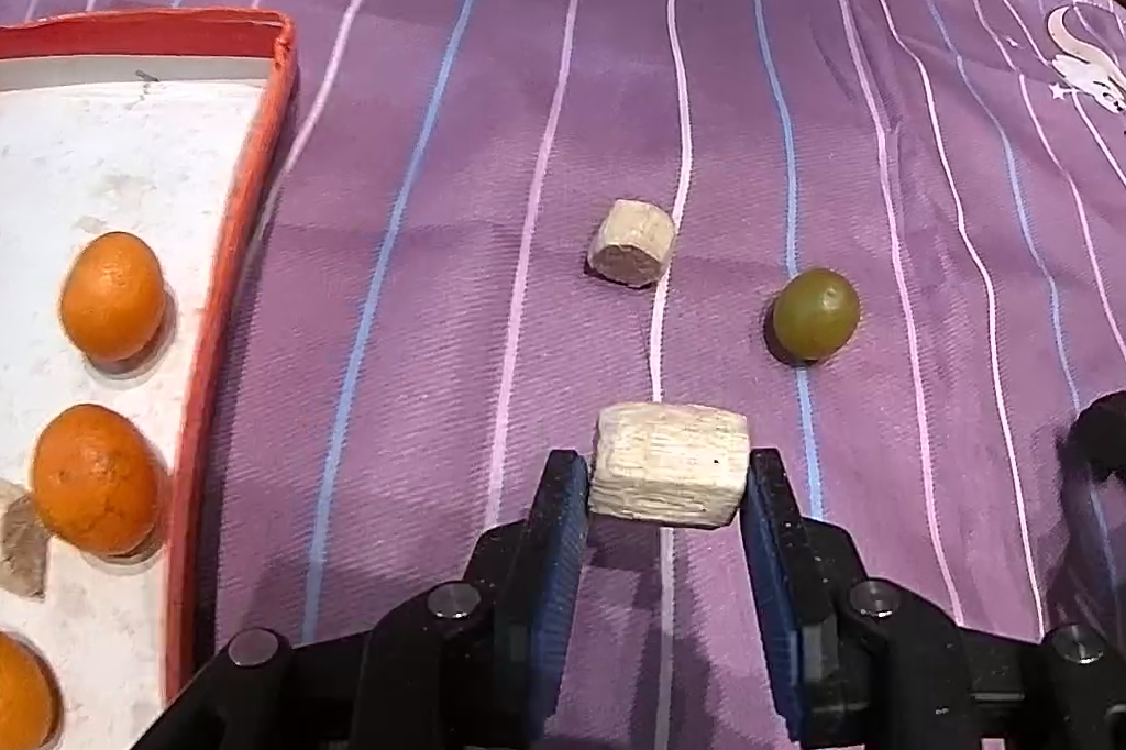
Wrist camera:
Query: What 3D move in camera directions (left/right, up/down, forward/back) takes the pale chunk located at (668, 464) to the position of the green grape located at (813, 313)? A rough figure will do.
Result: right: 42 mm, up: 23 mm and forward: 80 mm
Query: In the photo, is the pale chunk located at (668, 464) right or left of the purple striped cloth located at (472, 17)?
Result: right
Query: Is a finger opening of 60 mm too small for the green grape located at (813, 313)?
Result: no
